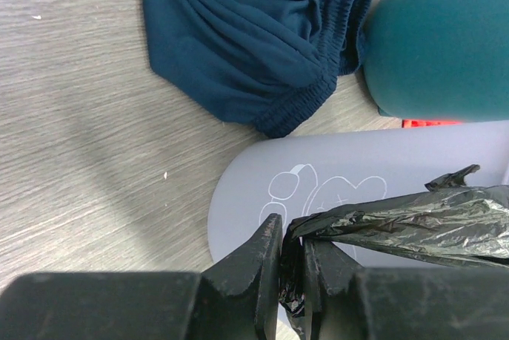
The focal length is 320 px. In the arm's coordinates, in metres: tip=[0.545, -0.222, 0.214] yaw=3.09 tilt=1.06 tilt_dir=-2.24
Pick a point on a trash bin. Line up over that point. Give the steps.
Trash bin: at (471, 59)
Spot straight below the gripper: (290, 218)
Gap right in the image ≈ 0.306 m
Gap up in the image ≈ 0.137 m
Image right, in the arm's axes = (cos(yaw), sin(yaw)) = (cos(3.09), sin(3.09)) = (-0.999, 0.052)
Image up, in the arm's axes = (-sin(yaw), cos(yaw)) = (-0.052, -0.999)
Move = gap right · image right + gap up · image up = 0.306 · (-0.999, 0.052) + 0.137 · (-0.052, -0.999) = (-0.313, -0.121) m
Goal = tip + move = (0.545, -0.222) + (-0.313, -0.121) = (0.232, -0.343) m
Length of the move = √((-0.313)² + (-0.121)²) = 0.336 m
Lined up already (within 0.02 m)? 0.336 ≥ 0.02, so no
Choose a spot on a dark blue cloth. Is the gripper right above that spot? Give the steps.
Dark blue cloth: at (255, 55)
Spot straight below the gripper: (290, 218)
Gap right in the image ≈ 0.084 m, after correcting for the viewing angle (in raw pixels, the point is left of the landing spot)
Gap up in the image ≈ 0.118 m
Image right, in the arm's axes = (cos(yaw), sin(yaw)) = (cos(3.09), sin(3.09)) = (-0.999, 0.052)
Image up, in the arm's axes = (-sin(yaw), cos(yaw)) = (-0.052, -0.999)
Move = gap right · image right + gap up · image up = 0.084 · (-0.999, 0.052) + 0.118 · (-0.052, -0.999) = (-0.090, -0.114) m
Goal = tip + move = (0.545, -0.222) + (-0.090, -0.114) = (0.455, -0.336) m
Length of the move = √((-0.090)² + (-0.114)²) = 0.145 m
Lined up (within 0.02 m)? 0.145 ≥ 0.02, so no
